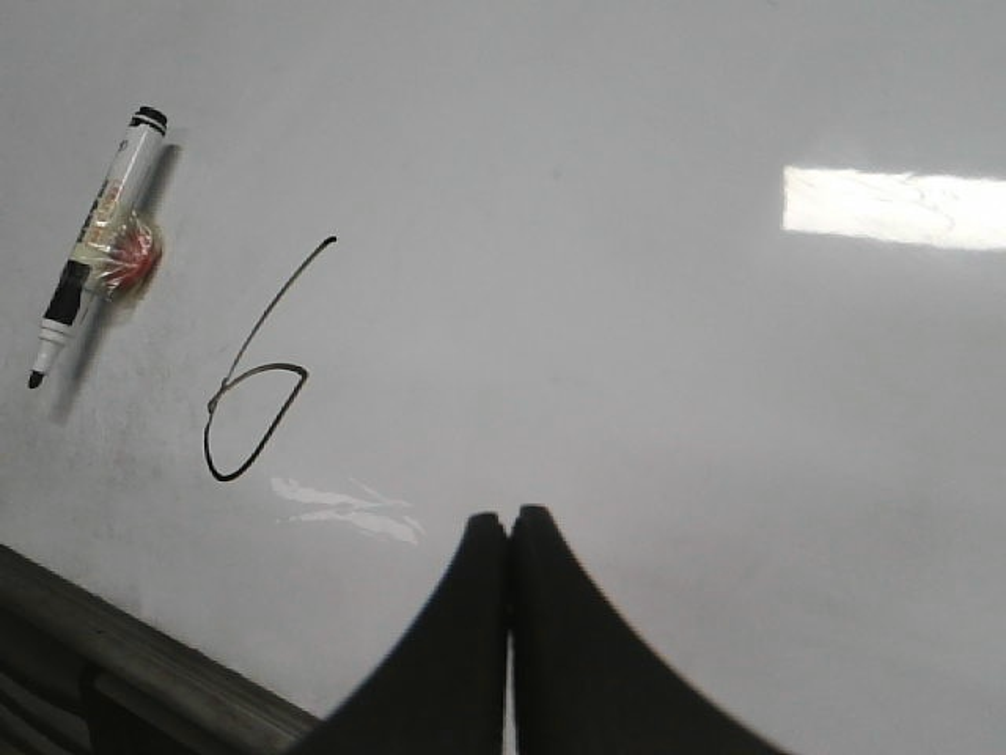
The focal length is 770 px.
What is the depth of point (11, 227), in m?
0.447
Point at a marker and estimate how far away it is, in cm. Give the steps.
Position in the image: (128, 176)
Edge pixels: (40, 383), (155, 111)
Apparent size = sqrt((155 - 40)^2 + (383 - 111)^2) = 295 px
Actual size ≈ 13.7 cm
Depth = focal length * actual size / apparent size = 770 * 13.7 / 295 = 35.8 cm
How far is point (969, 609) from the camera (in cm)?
19.3
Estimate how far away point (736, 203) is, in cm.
24.8
